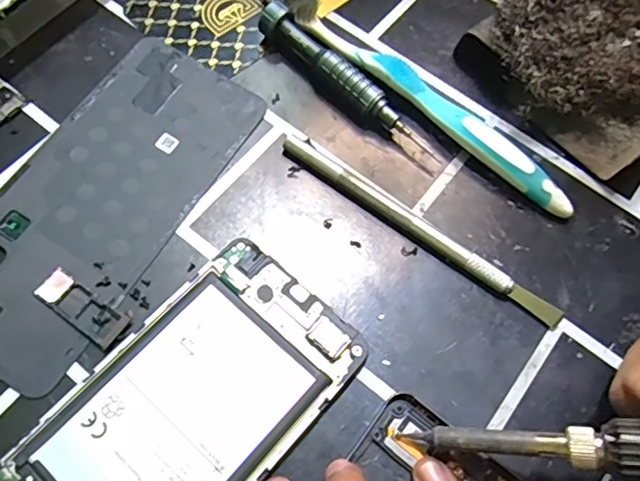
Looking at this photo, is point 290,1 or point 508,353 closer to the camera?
point 508,353

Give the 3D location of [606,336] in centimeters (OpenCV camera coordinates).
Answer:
(11.9, 4.0, 23.8)

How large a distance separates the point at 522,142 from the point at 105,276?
0.203 metres

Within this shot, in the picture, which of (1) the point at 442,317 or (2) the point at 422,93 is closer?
(1) the point at 442,317

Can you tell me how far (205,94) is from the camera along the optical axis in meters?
0.266

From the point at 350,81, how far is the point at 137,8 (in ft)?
0.396

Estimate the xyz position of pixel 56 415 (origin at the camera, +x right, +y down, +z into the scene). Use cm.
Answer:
(-9.6, 6.4, 19.6)

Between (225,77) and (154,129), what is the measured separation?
0.044 metres

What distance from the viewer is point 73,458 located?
0.623 ft

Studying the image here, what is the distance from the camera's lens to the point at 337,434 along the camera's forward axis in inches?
8.31

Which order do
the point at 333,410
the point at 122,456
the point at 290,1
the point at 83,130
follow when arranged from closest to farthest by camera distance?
the point at 122,456 → the point at 333,410 → the point at 83,130 → the point at 290,1

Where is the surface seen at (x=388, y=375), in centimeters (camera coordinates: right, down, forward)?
(2.7, 5.4, 22.1)

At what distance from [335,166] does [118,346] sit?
0.120m

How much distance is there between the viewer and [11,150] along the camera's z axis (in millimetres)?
246

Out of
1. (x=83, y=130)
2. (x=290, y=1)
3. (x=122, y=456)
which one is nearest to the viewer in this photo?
(x=122, y=456)

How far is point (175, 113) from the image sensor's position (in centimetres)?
26.0

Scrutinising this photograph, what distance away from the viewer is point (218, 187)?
0.818 ft

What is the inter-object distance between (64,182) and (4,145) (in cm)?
3.7

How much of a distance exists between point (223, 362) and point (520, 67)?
0.613ft

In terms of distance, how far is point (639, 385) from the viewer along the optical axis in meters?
0.192

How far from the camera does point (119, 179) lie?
0.802 feet

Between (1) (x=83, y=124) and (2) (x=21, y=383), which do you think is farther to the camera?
(1) (x=83, y=124)

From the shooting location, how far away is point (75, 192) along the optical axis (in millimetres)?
238
